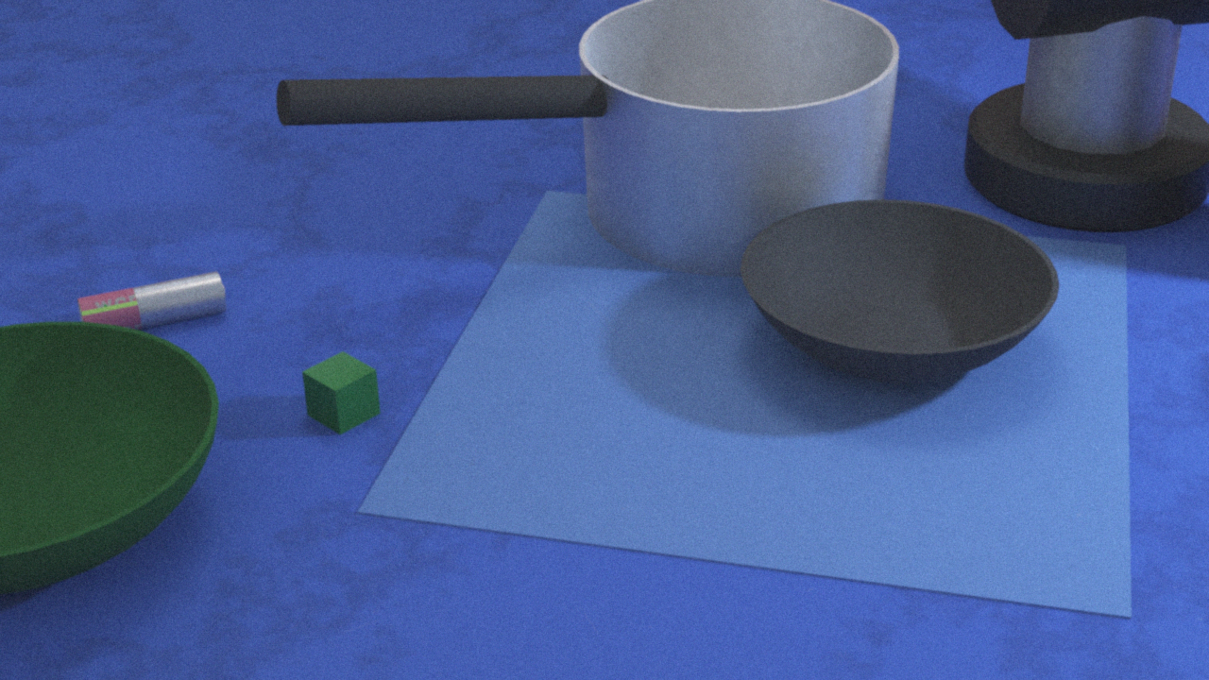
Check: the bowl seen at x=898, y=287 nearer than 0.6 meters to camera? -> No
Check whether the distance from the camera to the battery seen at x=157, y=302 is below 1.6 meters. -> Yes
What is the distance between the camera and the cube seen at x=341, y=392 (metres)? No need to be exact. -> 0.81
